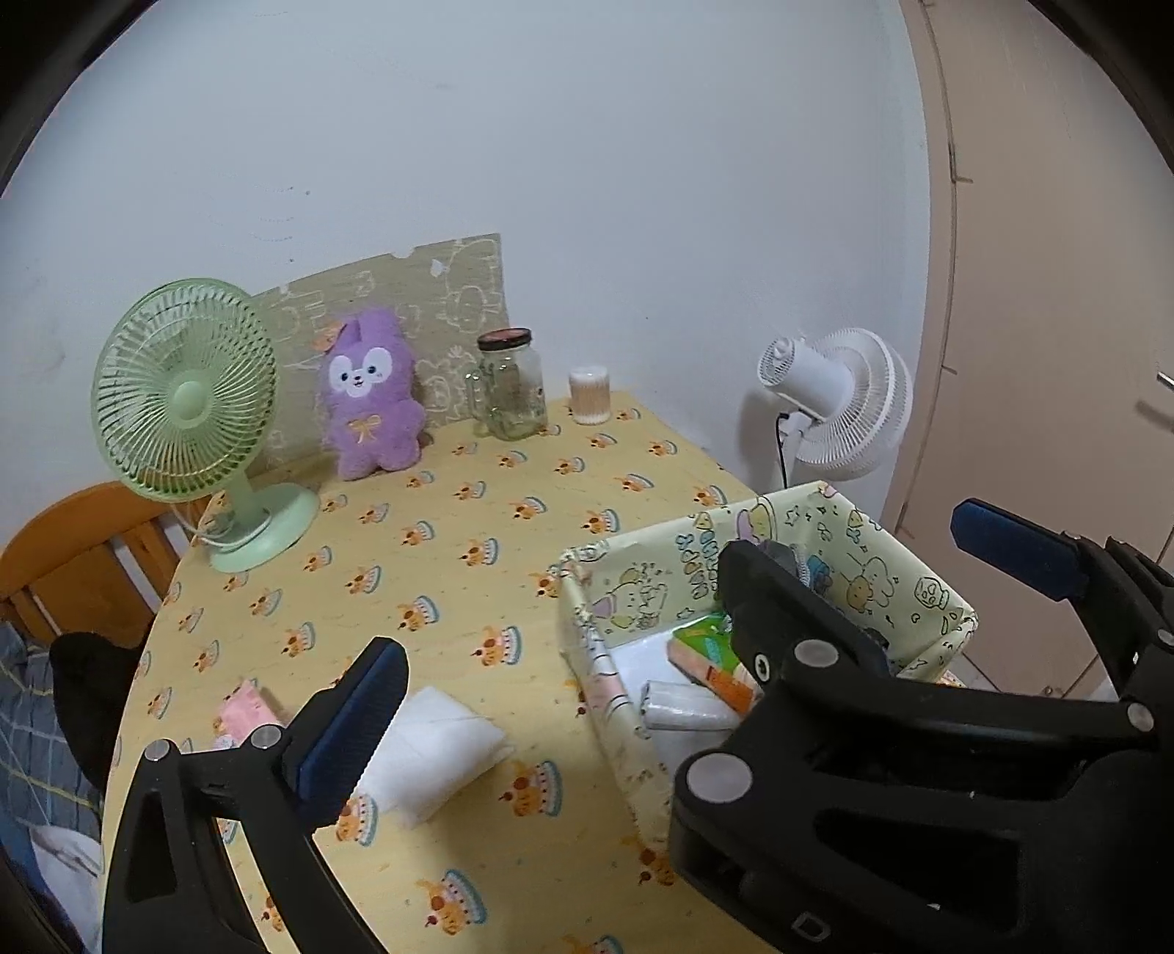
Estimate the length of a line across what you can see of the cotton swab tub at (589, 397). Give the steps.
Physical span ≈ 8.2 cm
Edges: (589, 367), (591, 425)
Span in the image = √((591 - 589)² + (425 - 367)²) = 58 px
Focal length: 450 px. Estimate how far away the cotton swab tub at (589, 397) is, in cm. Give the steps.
Depth = focal length × physical span / span in the image = 450 × 8.2 / 58 = 63.6 cm
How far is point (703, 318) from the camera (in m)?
0.73
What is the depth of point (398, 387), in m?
0.53
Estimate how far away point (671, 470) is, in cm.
50.4
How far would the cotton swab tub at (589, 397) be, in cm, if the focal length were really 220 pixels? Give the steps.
Depth = focal length × physical span / span in the image = 220 × 8.2 / 58 = 31.1 cm
